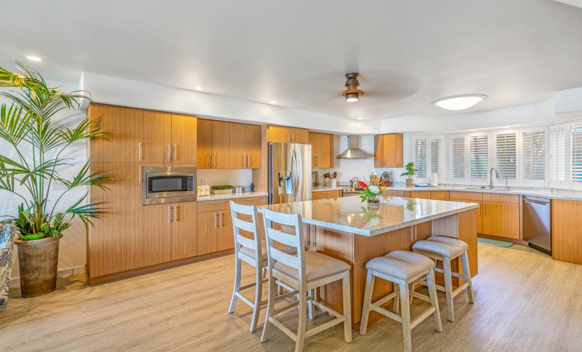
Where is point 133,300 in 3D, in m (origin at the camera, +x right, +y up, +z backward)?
(-1.57, -1.24, -2.73)

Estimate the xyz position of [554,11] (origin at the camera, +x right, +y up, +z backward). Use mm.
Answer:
(1810, 1130, -1885)

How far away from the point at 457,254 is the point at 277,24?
2.43 metres

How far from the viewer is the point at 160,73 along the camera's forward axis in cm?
309

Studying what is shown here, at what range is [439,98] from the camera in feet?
13.7

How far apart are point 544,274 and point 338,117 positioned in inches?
156

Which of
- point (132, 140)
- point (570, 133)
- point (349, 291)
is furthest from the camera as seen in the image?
point (570, 133)

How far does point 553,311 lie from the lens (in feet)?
8.00

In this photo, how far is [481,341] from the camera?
2.01m

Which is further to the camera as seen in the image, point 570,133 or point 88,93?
point 570,133

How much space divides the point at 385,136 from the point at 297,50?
14.1ft

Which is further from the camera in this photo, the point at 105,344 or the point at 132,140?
the point at 132,140

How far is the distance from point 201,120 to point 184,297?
2.52 metres

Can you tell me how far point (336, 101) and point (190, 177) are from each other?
2.48 meters

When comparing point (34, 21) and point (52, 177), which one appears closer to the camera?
point (34, 21)

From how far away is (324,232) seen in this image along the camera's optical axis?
2.38m

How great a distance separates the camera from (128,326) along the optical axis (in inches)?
89.6

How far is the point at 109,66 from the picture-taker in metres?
2.89

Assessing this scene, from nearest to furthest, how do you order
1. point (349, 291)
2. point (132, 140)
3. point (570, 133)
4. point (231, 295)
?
1. point (349, 291)
2. point (231, 295)
3. point (132, 140)
4. point (570, 133)

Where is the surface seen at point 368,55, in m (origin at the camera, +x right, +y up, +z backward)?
(0.73, 1.13, -2.58)

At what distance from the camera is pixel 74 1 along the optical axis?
181cm

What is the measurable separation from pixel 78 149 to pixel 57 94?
37.0 inches

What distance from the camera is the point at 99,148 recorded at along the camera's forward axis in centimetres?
313
